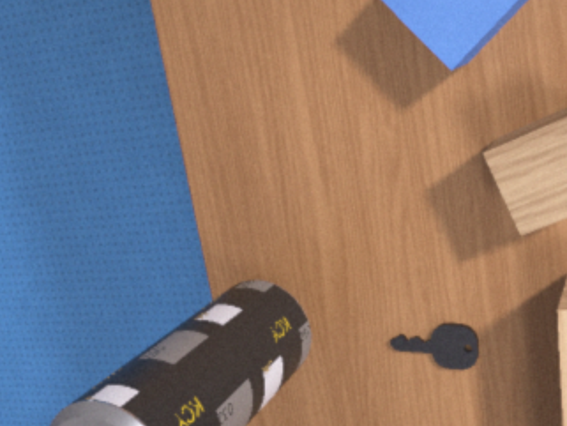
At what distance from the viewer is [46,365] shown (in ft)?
5.583

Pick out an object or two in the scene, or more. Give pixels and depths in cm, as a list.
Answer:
- key (444,345): 36.8 cm
- can (181,402): 30.3 cm
- cube (550,170): 29.4 cm

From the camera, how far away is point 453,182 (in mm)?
349

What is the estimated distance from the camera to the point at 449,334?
365mm

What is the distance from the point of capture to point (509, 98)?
329 millimetres

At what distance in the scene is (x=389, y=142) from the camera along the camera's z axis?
35.7 cm

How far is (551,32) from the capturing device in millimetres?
315
